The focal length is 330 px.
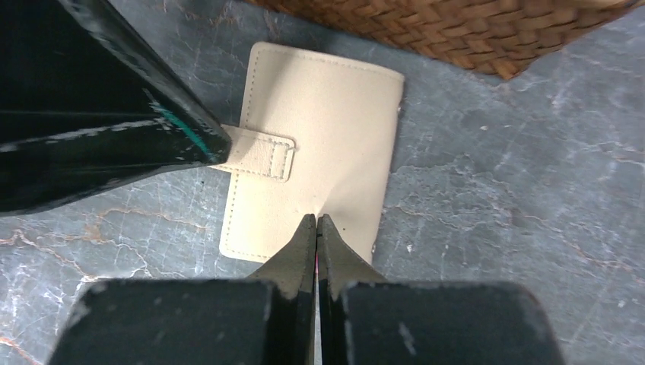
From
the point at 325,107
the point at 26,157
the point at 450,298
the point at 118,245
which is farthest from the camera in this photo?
the point at 118,245

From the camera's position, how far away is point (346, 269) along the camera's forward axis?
0.280 feet

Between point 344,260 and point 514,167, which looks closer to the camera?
point 344,260

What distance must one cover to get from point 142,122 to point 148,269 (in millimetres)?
113

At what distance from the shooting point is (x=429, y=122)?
0.572ft

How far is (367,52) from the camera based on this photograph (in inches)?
6.82

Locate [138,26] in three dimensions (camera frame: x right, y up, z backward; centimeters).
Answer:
(-10.0, 8.6, -17.8)

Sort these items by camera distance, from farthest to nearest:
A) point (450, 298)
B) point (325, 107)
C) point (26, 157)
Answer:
point (325, 107) > point (26, 157) > point (450, 298)

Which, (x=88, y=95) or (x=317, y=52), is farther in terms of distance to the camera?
(x=317, y=52)

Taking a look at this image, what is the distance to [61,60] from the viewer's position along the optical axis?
0.085 m

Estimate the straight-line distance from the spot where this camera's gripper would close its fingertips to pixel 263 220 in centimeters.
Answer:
3.2

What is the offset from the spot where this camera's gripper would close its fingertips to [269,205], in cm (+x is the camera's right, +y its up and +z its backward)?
(-2.4, 0.6, -1.5)

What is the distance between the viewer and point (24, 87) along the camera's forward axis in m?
0.084

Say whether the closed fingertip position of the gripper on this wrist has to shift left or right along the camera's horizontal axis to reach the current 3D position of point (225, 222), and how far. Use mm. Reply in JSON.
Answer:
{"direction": "left", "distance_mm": 49}

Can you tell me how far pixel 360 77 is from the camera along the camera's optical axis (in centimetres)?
15.7

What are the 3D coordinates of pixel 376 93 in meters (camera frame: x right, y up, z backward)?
(0.027, 0.044, -0.158)

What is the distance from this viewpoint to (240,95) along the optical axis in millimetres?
178

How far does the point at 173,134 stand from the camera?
12.0 centimetres

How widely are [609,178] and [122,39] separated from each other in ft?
0.737

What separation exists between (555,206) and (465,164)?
0.175ft

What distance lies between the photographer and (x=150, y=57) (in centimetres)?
10.1

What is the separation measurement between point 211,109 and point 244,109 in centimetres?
3.1

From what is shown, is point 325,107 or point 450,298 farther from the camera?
point 325,107

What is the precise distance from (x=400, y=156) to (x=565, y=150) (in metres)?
0.086

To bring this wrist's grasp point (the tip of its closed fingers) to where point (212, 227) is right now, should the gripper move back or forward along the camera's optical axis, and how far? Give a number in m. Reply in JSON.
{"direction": "forward", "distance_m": 0.036}

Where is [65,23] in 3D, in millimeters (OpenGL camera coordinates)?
(-63, 39, -80)

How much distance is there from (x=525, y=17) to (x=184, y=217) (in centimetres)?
18.2
